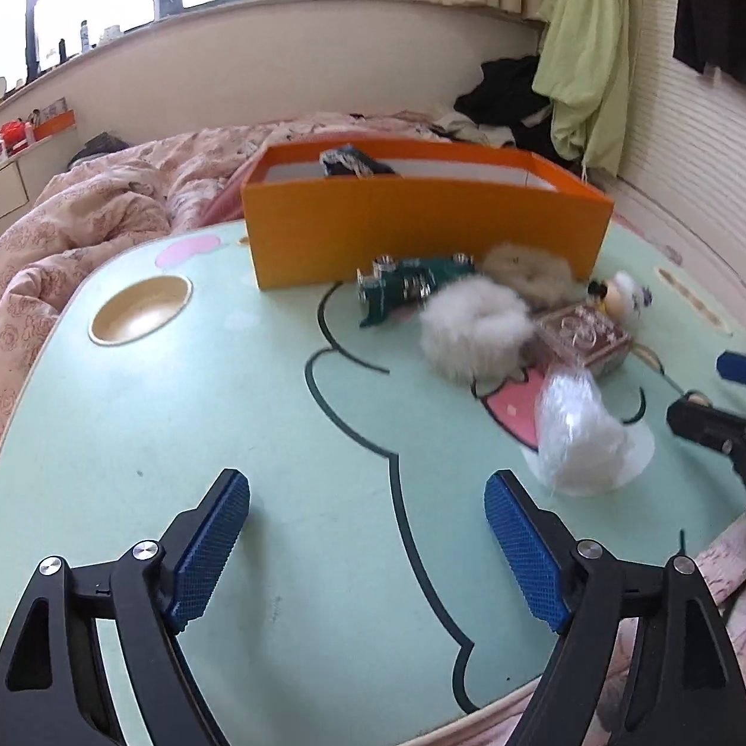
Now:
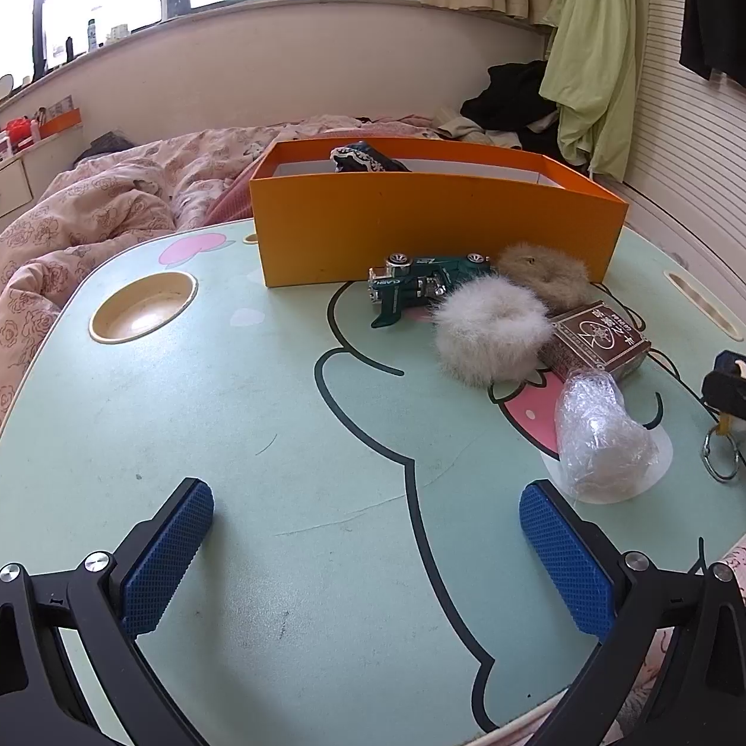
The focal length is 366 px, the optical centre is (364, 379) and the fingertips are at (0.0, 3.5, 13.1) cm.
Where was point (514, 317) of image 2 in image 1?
[495, 317]
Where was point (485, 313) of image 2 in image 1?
[467, 313]
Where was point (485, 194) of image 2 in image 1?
[470, 197]
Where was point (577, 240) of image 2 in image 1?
[562, 239]
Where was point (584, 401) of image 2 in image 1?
[561, 398]
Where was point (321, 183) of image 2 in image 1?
[311, 188]
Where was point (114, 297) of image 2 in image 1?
[112, 300]
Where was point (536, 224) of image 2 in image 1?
[521, 224]
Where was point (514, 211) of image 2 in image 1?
[499, 213]
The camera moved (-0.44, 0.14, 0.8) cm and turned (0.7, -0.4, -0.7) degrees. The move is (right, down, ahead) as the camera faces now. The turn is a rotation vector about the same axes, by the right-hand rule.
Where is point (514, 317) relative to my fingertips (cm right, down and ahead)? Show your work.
In image 1: (495, 317)
Lens distortion: too large to triangulate
Estimated depth ≈ 14.5 cm
Right of the camera ≈ 6.4 cm
Down from the camera ≈ -2.6 cm
From the fingertips = (right, down, depth) − fingertips = (6.4, -2.6, 14.5) − (0.0, 3.5, 13.1) = (6.4, -6.1, 1.4) cm
Would the fingertips close on that exact spot? no
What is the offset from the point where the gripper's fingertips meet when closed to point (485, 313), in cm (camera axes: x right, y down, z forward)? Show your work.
In image 1: (467, 313)
Lens distortion: too large to triangulate
Estimated depth ≈ 14.3 cm
Right of the camera ≈ 5.0 cm
Down from the camera ≈ -2.7 cm
From the fingertips = (right, down, depth) − fingertips = (5.0, -2.7, 14.3) − (0.0, 3.5, 13.1) = (5.0, -6.2, 1.2) cm
Would the fingertips close on that exact spot? no
